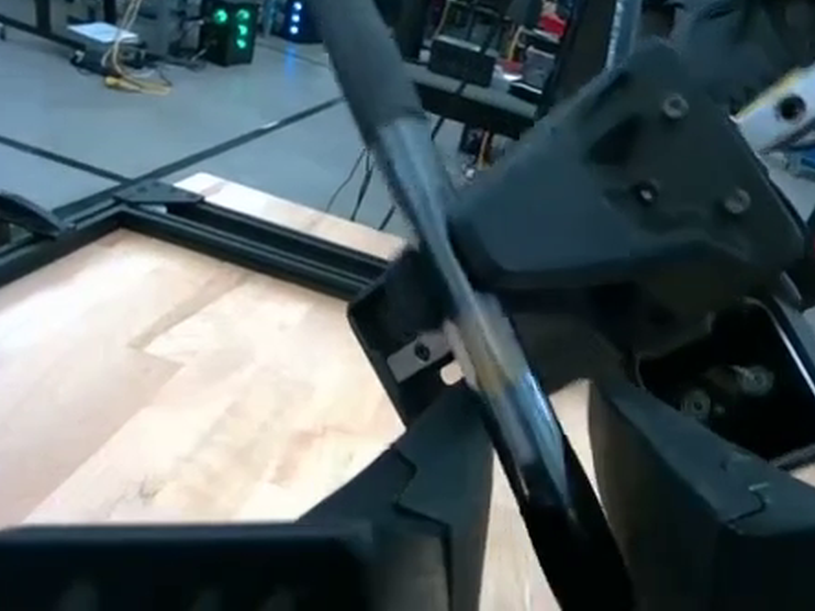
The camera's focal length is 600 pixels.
Q1. Measure the gap from the fingertips to the dark pen at (441, 226). Measure in cm. Digits only.
A1. 3.6

